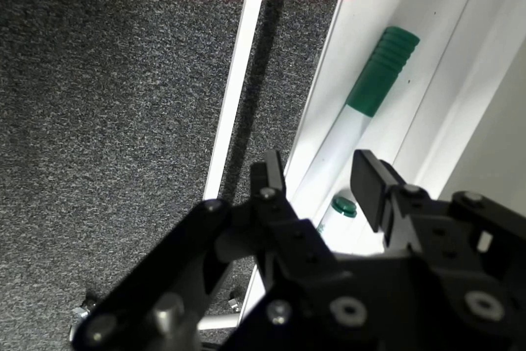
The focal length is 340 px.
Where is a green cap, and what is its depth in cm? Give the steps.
Position in the image: (398, 42)
Endpoints: (367, 62), (396, 79)
Size in the image = sqrt((396 - 367)**2 + (79 - 62)**2) = 34 px
True size ~ 1.7 cm
Depth = focal length * true size / size in the image = 340 * 1.7 / 34 = 17.0 cm
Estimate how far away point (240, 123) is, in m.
0.876
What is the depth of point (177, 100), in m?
0.800
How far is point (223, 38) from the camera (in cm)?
76.8
